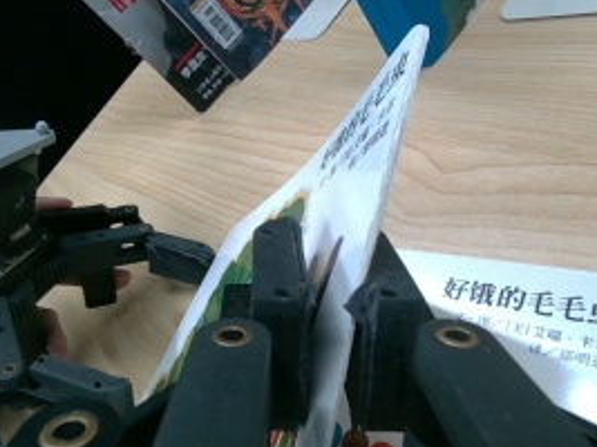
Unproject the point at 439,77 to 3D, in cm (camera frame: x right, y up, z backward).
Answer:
(7.2, 7.5, -25.5)

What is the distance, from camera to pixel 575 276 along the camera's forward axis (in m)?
0.160

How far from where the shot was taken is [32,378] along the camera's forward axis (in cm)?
18.2

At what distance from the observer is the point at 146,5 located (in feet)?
1.119

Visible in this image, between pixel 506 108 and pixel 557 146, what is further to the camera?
pixel 506 108

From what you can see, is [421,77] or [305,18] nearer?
[421,77]

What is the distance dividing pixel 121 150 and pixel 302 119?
21.7 centimetres

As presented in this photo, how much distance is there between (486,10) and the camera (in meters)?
0.264

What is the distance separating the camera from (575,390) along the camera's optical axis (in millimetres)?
142

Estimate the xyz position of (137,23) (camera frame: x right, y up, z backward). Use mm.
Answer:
(-116, 144, -343)

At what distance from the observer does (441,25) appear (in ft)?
0.837

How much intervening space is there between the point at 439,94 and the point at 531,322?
0.428 ft

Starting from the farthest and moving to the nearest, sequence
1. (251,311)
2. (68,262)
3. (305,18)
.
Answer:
(305,18)
(68,262)
(251,311)

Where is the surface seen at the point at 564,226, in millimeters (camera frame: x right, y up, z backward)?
(92, -1, -174)

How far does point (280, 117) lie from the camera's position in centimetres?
31.8

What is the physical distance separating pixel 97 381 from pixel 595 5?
0.857 ft

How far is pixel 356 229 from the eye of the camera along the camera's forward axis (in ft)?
0.313

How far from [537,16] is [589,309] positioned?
15.3cm

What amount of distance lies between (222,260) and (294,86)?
5.73 inches

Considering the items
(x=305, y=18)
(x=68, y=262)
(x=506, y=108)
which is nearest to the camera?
(x=506, y=108)

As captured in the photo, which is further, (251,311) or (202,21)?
(202,21)

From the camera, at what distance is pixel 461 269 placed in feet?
0.606

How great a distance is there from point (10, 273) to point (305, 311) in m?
0.192
